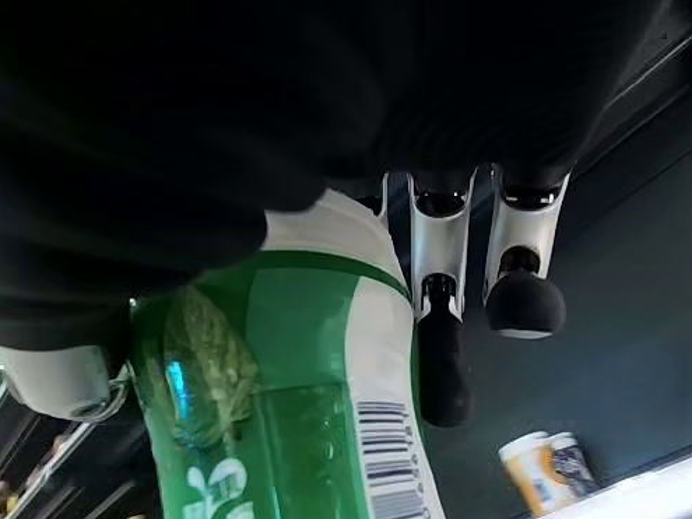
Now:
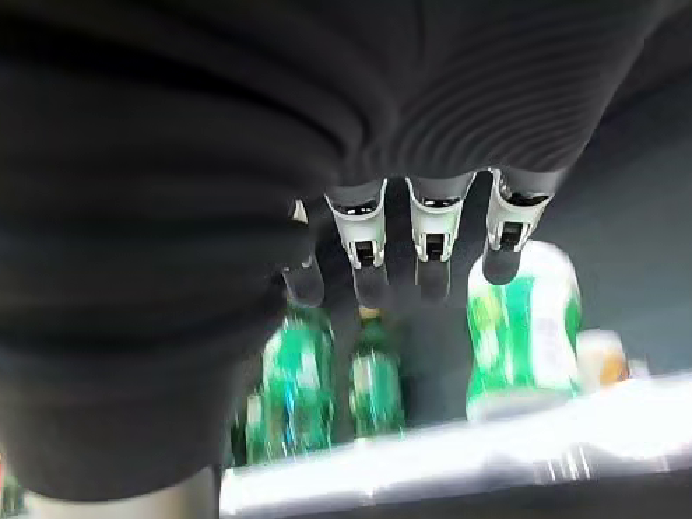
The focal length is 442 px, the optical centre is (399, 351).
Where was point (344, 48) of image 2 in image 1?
on the gripper
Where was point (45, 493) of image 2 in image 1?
on the gripper
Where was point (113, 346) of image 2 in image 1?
on the gripper
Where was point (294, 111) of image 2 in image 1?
on the gripper
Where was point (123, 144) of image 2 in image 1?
on the gripper
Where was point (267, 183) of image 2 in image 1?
on the gripper
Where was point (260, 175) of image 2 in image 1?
on the gripper
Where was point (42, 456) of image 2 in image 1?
on the gripper
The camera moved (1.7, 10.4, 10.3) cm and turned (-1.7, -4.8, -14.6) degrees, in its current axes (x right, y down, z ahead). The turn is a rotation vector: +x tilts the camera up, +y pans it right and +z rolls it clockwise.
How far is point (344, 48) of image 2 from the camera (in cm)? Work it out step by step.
Match in image 1: it moves with the camera, so can't triangulate
Estimated depth ≈ 4.8 cm
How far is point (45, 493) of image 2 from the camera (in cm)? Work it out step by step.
Match in image 1: it moves with the camera, so can't triangulate
Estimated depth ≈ 6.1 cm
